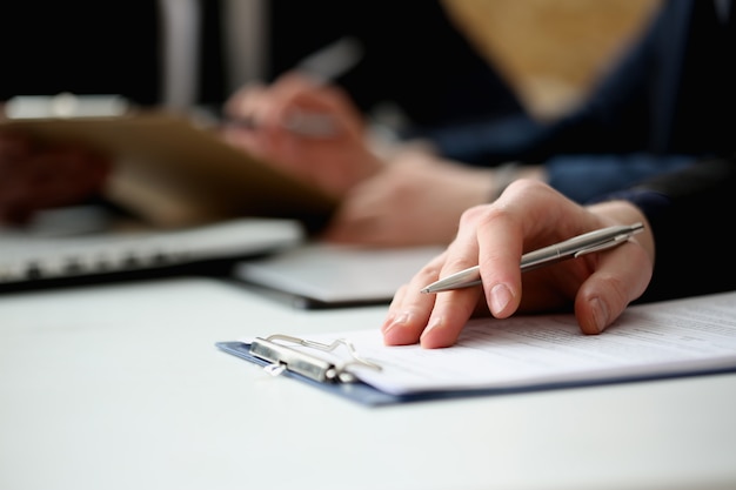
the silver pen @ (544, 256) physical width (inches) = 0.3
camera range to the silver pen @ (544, 256) (inches) = 29.0
viewer distance to the metal clip on clipboard @ (307, 360) (inches) = 26.7
